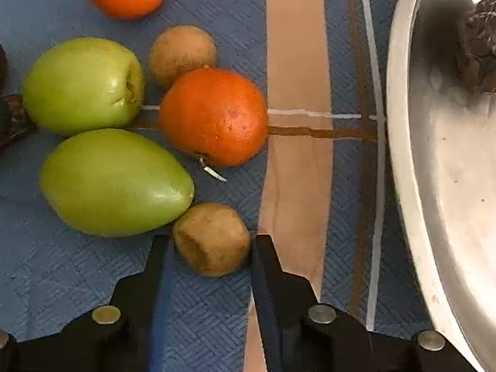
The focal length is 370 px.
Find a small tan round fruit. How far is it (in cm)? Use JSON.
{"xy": [213, 238], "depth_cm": 11.6}
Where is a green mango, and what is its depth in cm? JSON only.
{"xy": [115, 181], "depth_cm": 11.0}
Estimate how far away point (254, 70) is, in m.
0.144
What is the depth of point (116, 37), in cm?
15.8
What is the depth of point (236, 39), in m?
0.148
